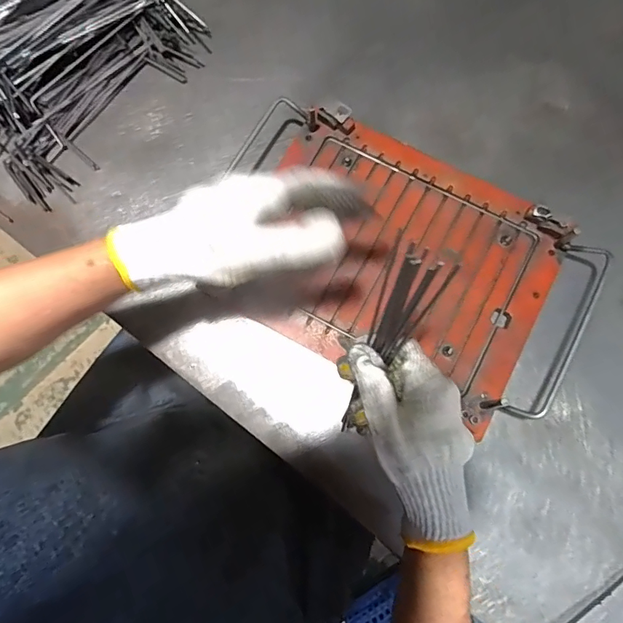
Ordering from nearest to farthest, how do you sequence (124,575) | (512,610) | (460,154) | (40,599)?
(40,599) → (124,575) → (512,610) → (460,154)

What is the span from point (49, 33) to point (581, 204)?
23.43 inches

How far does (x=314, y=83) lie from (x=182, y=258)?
1.099 ft

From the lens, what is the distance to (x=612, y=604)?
37.9 cm

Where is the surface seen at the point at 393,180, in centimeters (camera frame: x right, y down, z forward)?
(8.6, -13.7, 46.9)

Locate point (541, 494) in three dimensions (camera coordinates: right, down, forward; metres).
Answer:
(0.210, 0.167, 0.407)

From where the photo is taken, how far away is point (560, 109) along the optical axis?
50.5 centimetres

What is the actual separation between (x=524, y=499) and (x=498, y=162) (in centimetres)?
33.6

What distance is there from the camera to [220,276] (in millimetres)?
291

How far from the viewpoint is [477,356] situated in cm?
42.7

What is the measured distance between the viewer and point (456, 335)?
16.94 inches

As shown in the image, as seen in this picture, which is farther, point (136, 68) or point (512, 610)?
point (136, 68)

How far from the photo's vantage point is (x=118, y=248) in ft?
0.960

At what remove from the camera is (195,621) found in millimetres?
223

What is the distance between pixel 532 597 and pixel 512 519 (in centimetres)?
6.4

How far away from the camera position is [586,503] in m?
0.403

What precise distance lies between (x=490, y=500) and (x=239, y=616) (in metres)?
0.262

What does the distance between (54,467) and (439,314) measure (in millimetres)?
335

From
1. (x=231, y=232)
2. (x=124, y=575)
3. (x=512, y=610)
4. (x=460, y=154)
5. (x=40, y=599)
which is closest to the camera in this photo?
(x=40, y=599)

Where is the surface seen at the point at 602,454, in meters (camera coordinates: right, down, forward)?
(0.270, 0.132, 0.414)

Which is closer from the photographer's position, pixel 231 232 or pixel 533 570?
pixel 231 232

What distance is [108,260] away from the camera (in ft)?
0.958

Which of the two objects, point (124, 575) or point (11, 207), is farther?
point (11, 207)
